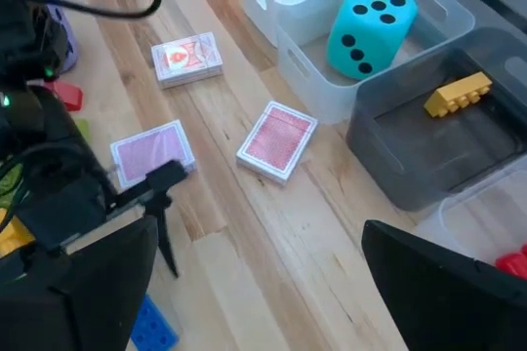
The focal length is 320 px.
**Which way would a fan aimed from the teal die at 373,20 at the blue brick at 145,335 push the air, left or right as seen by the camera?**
left

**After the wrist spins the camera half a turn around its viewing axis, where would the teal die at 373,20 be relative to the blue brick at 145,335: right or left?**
left

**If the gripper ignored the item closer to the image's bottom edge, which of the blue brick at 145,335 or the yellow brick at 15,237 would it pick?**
the yellow brick

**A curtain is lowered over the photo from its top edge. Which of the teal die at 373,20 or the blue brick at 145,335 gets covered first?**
the teal die

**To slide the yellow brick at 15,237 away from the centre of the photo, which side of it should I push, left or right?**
right

